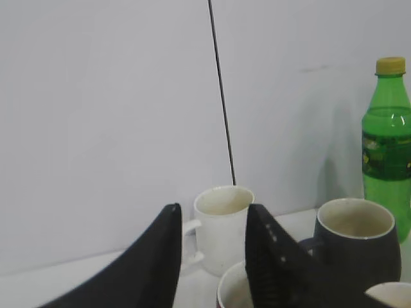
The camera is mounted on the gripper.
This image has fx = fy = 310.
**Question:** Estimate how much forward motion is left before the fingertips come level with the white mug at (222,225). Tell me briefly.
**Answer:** Close to 22.0 cm.

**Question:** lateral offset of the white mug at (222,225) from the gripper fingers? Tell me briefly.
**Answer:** 1.6 cm to the right, roughly.

